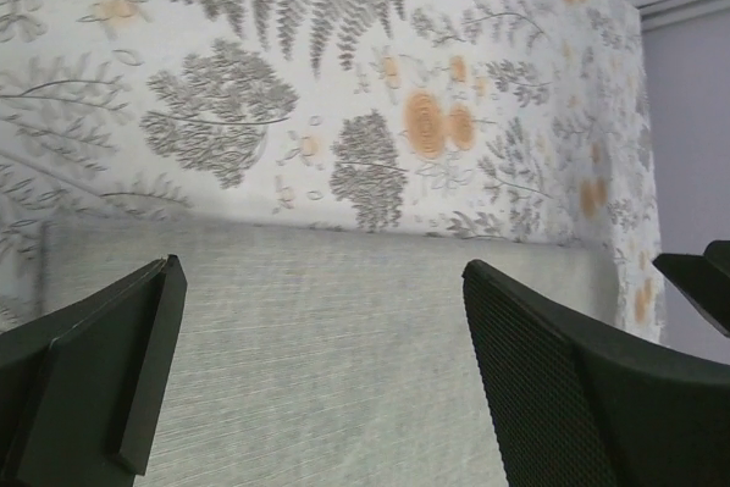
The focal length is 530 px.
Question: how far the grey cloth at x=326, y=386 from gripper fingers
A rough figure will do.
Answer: 11 cm

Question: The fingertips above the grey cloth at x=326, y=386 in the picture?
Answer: yes

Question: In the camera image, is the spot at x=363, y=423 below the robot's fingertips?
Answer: yes

